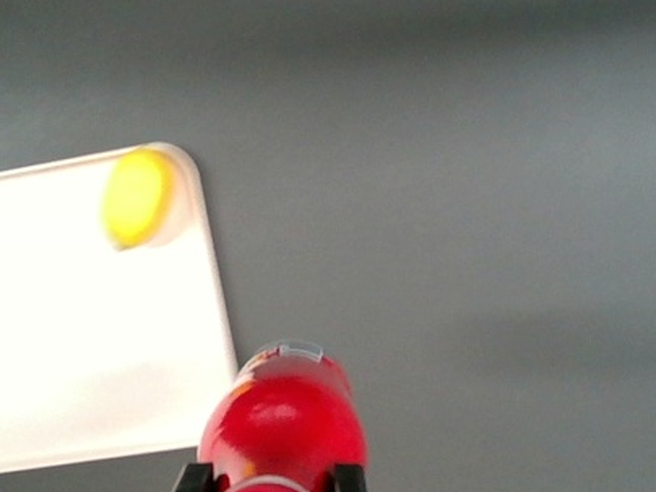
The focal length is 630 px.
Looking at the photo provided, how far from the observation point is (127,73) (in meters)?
0.52

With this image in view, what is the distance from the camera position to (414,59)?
521 millimetres

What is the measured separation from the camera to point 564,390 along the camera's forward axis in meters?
0.55

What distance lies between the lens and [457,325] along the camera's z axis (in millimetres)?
541

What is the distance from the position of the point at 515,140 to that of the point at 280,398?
0.41 metres

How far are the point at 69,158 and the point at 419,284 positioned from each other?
12.52 inches

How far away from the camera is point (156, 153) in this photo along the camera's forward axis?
49.2 cm

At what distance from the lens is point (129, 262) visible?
1.762 ft

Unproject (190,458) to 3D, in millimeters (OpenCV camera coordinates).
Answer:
(-125, 193, 553)

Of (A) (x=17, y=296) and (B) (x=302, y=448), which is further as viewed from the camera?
(A) (x=17, y=296)

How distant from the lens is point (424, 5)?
0.52 meters

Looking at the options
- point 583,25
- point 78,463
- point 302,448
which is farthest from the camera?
point 78,463

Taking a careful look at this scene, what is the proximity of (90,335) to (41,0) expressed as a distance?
0.28 meters

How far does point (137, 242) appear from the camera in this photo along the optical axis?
500mm

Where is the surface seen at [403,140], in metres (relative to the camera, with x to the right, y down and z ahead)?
(0.062, -0.087, 0.527)

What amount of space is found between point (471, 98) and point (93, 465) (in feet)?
1.52

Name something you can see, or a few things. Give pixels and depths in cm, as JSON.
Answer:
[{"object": "cream tray", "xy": [5, 332], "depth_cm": 54.3}, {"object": "bottle", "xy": [278, 422], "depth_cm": 16.2}]
